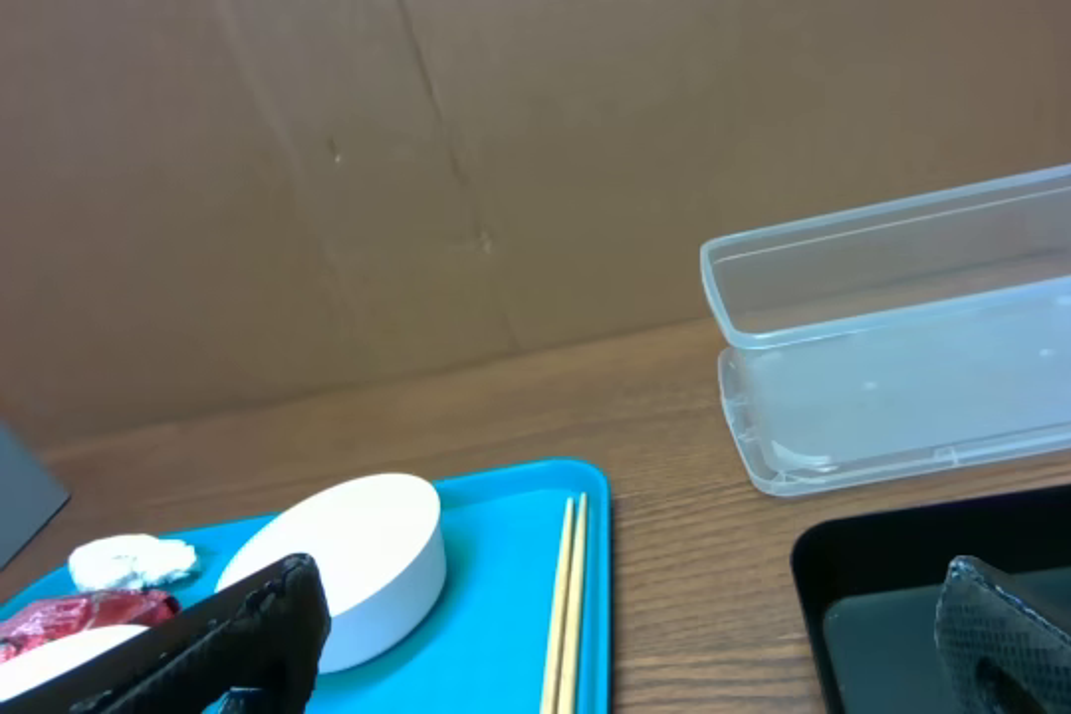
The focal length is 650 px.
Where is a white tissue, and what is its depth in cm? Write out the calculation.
Pixel: (139, 562)
Opposite edges: (68, 564), (195, 558)
Size in the image = √((195 - 68)² + (564 - 558)²) = 127 px
Actual size ≈ 8.7 cm
Depth = focal length × actual size / size in the image = 650 × 8.7 / 127 = 44.5 cm
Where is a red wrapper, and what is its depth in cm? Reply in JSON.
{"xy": [50, 617], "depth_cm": 38.2}
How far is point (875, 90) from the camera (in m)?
0.54
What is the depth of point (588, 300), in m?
0.63
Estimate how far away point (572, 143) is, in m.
0.56
